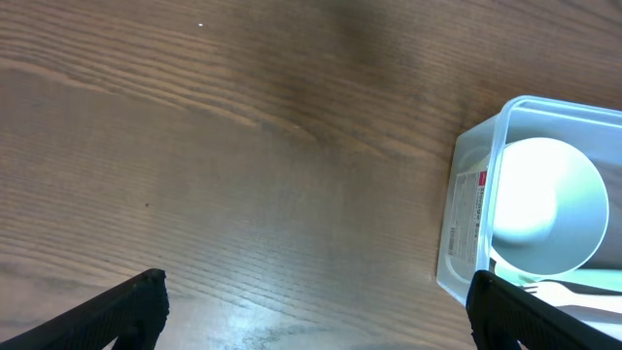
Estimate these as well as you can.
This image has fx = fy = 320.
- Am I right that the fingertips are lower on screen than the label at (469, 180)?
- Yes.
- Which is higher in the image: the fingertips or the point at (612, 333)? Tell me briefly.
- In the image, the fingertips appear higher than the point at (612, 333).
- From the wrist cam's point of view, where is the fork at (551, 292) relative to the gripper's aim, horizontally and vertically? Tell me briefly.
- That's 25.1 cm to the right and 18.3 cm down.
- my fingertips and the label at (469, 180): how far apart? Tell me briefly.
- The fingertips are 23.6 cm from the label at (469, 180).
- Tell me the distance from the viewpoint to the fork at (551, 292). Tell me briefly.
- 32.9 cm from the camera.
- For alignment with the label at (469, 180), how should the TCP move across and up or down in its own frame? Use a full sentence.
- Move the gripper 14.0 cm to the right and 5.6 cm down.
